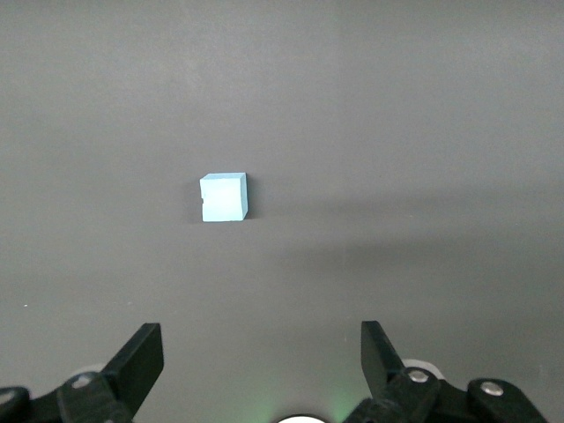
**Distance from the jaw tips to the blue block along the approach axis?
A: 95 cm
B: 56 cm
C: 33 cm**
C

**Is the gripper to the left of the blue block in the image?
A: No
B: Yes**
A

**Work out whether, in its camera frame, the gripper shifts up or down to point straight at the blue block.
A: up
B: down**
A

